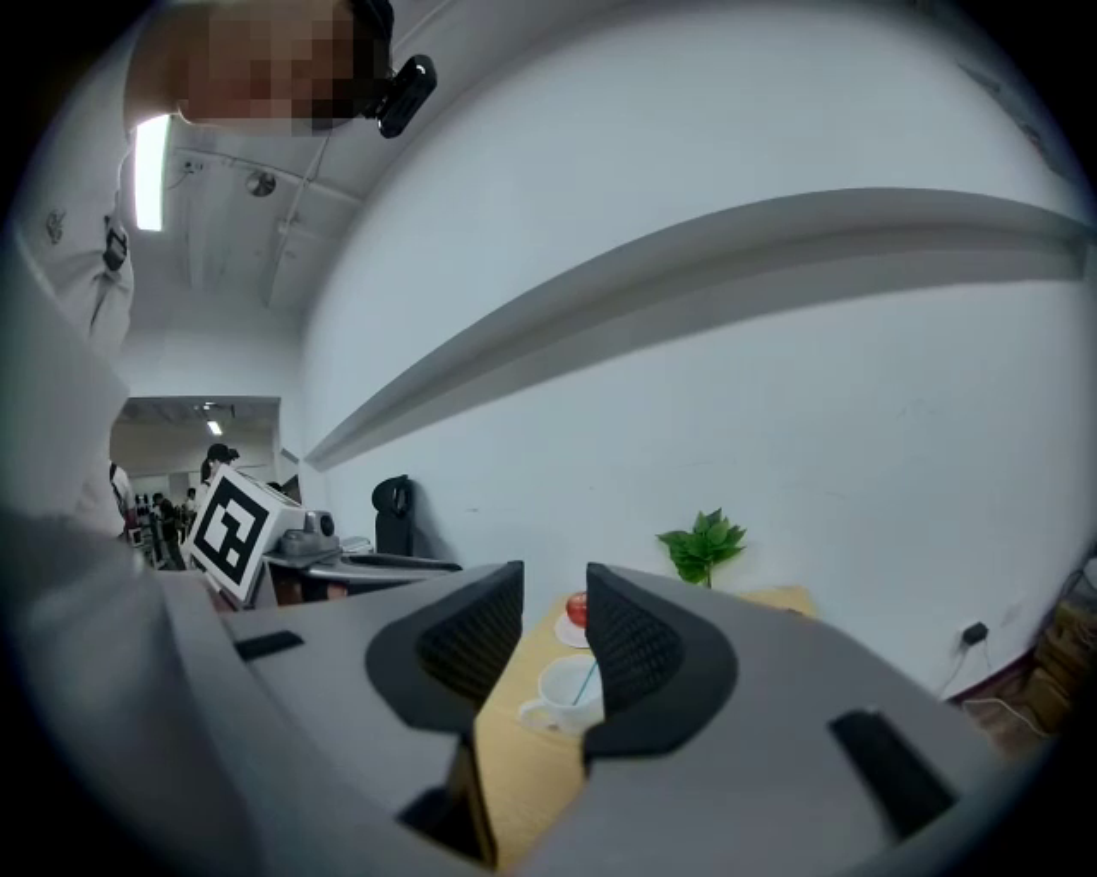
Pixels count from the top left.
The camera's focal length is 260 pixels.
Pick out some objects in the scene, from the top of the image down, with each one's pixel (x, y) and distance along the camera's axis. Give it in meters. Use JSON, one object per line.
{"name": "green leafy plant", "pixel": [712, 540], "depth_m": 0.475}
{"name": "red apple", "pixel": [576, 608], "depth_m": 0.500}
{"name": "white saucer", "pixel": [566, 631], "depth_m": 0.498}

